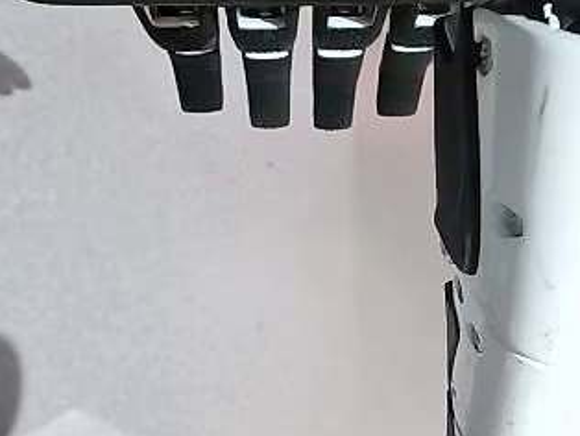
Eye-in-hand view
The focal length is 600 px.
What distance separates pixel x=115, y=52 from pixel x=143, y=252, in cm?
23.3 cm.
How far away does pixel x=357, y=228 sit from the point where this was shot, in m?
0.952 m.
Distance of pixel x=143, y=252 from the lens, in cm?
71.7 cm.
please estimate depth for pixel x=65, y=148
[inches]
25.2 in.
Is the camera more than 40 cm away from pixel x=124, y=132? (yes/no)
Yes.
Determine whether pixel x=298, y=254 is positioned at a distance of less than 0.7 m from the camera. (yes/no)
No.
